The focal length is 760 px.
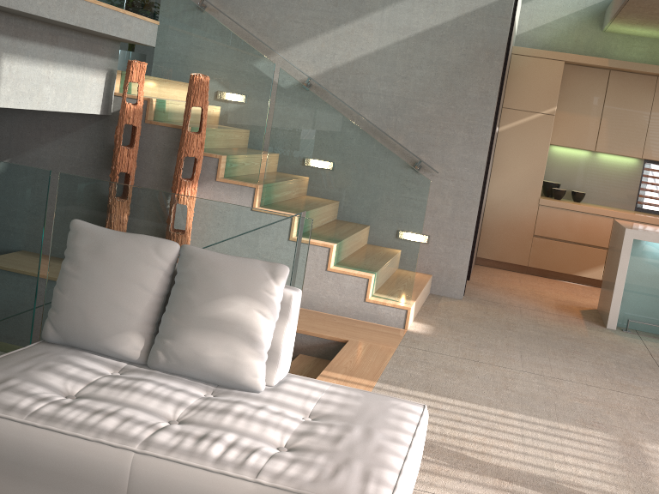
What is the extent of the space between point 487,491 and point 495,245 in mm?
5747

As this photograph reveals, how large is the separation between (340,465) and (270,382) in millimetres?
715

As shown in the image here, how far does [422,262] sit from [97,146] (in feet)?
9.80

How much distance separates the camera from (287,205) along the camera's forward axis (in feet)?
19.1

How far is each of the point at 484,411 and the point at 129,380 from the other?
2.12m

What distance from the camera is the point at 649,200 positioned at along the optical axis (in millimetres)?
9021

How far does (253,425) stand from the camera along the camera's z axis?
2611 mm

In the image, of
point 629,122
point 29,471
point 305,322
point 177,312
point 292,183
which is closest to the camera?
point 29,471

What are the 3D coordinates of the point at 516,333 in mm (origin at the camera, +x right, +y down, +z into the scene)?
(1485, 681, 6000)

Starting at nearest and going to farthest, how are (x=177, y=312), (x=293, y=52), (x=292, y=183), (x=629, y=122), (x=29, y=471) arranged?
(x=29, y=471) → (x=177, y=312) → (x=292, y=183) → (x=293, y=52) → (x=629, y=122)

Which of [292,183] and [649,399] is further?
[292,183]

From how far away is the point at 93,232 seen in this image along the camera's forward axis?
313 cm

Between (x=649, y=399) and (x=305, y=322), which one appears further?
(x=305, y=322)

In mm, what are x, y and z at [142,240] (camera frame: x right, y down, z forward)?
(-748, -28, 3093)

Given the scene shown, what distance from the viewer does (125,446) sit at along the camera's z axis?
2362 mm

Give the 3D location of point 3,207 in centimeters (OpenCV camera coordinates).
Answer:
(-166, -21, 395)

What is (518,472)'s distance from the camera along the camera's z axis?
3497mm

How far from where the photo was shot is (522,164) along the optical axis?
8582mm

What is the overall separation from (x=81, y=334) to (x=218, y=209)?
2.99 feet

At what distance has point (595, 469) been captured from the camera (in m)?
3.66

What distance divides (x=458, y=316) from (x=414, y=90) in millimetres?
2064

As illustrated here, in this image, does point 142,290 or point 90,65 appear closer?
point 142,290

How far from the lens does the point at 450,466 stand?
137 inches
